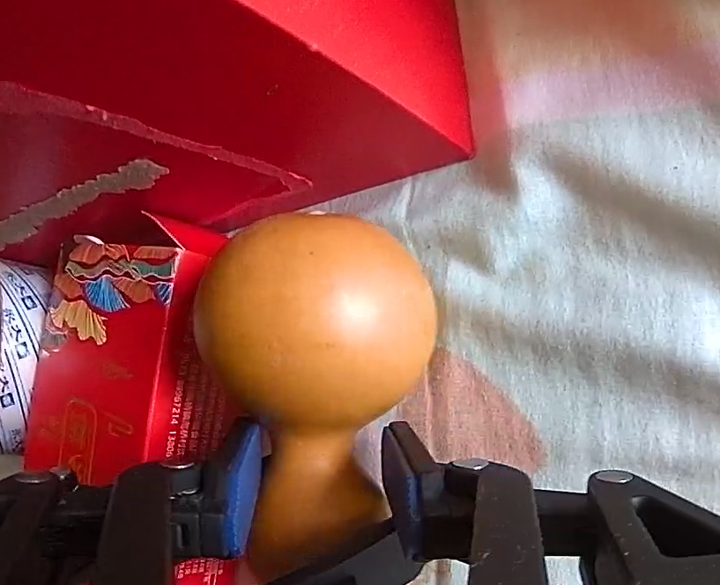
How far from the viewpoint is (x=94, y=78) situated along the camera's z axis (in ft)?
0.409

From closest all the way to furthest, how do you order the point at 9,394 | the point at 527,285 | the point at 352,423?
the point at 352,423 < the point at 527,285 < the point at 9,394

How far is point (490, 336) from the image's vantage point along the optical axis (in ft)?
0.532

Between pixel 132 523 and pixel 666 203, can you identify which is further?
pixel 666 203

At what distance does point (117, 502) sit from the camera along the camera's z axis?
0.261 feet

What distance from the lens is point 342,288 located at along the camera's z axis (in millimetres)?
123

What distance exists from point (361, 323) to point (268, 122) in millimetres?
58

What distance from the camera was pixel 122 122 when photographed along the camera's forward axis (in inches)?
5.67

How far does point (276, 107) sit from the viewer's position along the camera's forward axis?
144mm

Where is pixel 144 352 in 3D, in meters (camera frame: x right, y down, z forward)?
(-0.060, 0.017, 0.176)

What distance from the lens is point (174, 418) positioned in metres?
0.176

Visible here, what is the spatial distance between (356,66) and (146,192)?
0.274 feet

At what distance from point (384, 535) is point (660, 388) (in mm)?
68

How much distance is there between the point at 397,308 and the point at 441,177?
0.204 ft

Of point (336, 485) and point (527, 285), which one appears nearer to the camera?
point (336, 485)

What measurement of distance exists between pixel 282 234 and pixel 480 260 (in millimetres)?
60

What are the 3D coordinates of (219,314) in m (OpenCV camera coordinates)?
(-0.027, 0.004, 0.128)

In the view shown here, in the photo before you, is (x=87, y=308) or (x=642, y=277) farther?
(x=87, y=308)

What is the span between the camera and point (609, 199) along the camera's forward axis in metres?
0.148

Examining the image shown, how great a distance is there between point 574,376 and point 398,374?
4.6 centimetres

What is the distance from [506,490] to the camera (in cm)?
9.0

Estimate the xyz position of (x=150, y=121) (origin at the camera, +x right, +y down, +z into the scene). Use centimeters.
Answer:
(-4.9, -4.0, 14.5)

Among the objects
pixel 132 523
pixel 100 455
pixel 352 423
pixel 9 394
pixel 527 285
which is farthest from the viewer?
pixel 9 394
